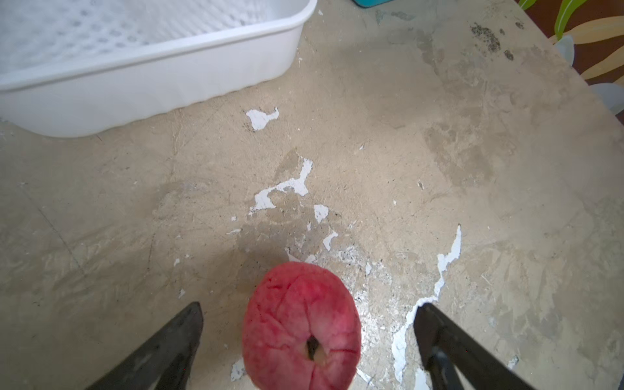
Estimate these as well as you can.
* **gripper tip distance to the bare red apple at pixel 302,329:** 1.1 centimetres.
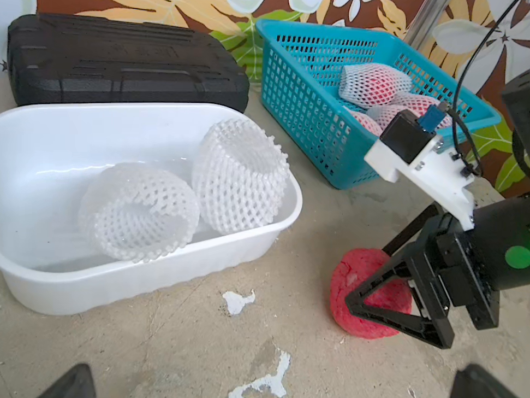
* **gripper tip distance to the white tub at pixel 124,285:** 19.6 centimetres.
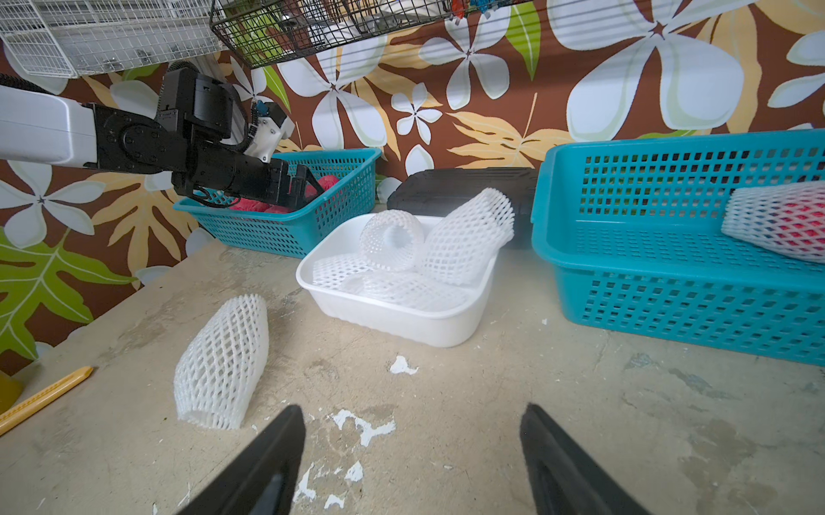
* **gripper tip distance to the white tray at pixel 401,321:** 21.0 centimetres.
